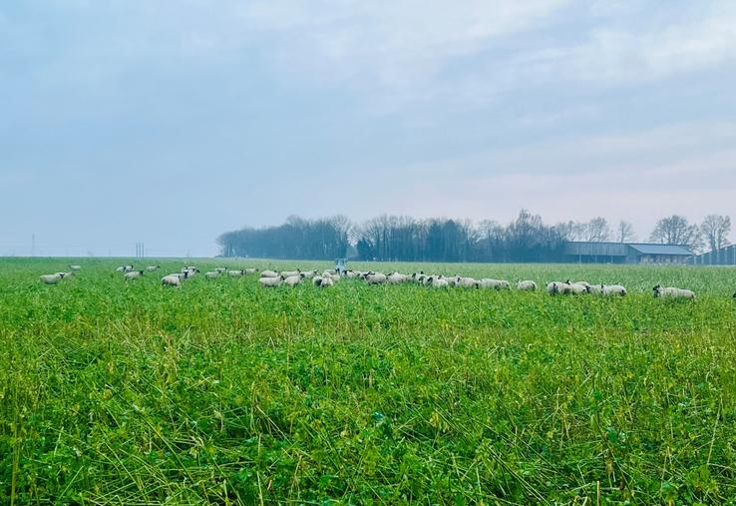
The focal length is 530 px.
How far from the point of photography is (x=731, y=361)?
7.92 metres

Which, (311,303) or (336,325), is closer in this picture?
(336,325)

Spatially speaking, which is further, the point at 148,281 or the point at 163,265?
the point at 163,265

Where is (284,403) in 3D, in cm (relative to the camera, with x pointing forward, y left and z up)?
(589, 93, -168)

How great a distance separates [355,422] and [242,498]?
55.5 inches

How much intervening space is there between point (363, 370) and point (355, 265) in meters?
60.5

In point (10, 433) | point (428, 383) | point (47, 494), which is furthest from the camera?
point (428, 383)

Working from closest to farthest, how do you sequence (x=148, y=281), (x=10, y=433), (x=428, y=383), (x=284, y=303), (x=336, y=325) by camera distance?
(x=10, y=433), (x=428, y=383), (x=336, y=325), (x=284, y=303), (x=148, y=281)

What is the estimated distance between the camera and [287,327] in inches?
438

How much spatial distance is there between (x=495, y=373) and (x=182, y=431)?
3914mm

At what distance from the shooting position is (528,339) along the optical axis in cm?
1002

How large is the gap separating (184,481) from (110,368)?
3.61 meters

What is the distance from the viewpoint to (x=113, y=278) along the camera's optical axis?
27641 millimetres

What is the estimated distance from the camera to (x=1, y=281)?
25.8m

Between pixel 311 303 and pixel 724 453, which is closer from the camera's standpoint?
pixel 724 453

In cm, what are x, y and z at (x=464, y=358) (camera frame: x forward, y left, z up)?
(777, -142, -156)

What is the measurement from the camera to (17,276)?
31.0 metres

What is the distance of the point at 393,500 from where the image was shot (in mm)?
4008

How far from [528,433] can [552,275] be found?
38694 millimetres

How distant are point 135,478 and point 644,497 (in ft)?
13.7

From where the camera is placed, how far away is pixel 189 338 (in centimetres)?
1016

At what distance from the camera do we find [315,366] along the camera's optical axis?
7461 millimetres

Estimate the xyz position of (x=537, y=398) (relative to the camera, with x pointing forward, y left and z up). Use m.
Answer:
(6.25, -2.00, -1.72)
